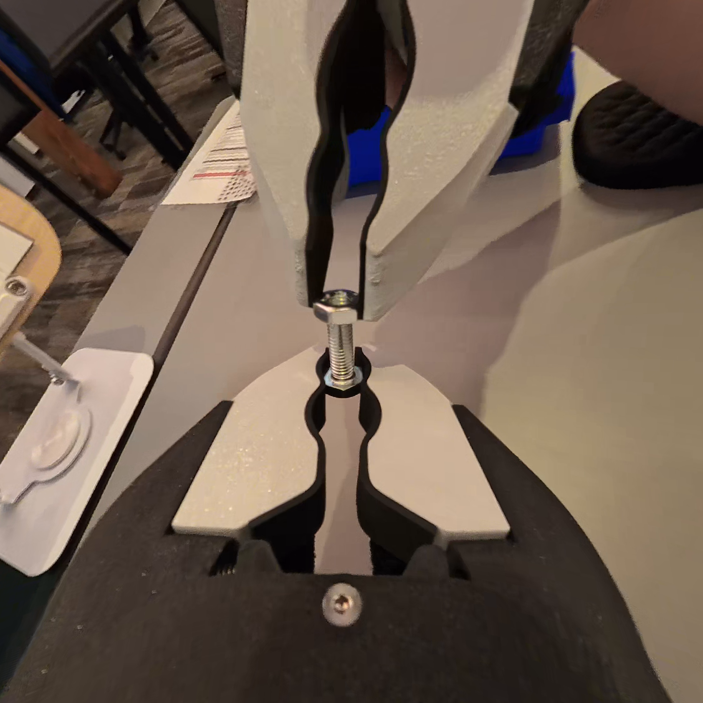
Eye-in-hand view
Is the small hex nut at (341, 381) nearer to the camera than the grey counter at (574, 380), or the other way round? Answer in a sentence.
Between the grey counter at (574, 380) and the small hex nut at (341, 381), the one more in the foreground is the small hex nut.
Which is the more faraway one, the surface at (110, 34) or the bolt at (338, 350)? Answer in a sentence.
Of the surface at (110, 34) and the bolt at (338, 350), the more distant from the viewpoint is the surface at (110, 34).
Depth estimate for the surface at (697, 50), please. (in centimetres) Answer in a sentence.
The camera is separated from the surface at (697, 50) by 18.2 cm.
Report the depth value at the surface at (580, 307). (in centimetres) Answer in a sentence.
Looking through the camera, the surface at (580, 307) is about 25.0 cm away.
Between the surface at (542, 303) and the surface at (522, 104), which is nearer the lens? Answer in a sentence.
Comparing how far the surface at (522, 104) and the surface at (542, 303) are from the camera, the nearer is the surface at (522, 104).
